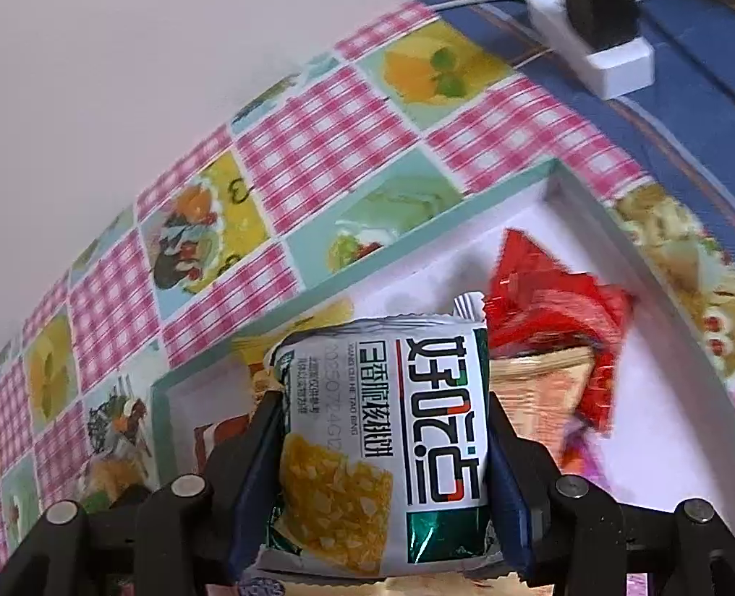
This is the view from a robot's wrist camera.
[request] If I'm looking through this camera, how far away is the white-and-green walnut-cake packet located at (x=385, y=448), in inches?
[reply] Estimated at 3.5 inches.
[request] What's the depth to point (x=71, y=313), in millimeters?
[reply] Maybe 395 millimeters.
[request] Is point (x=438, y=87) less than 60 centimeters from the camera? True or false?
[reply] true
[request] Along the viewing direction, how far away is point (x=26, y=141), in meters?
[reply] That's 0.314 meters.
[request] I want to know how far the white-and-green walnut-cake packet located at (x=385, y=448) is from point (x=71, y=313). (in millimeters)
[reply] 440 millimeters or so.
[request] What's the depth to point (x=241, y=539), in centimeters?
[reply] It's 6.9 centimeters away.
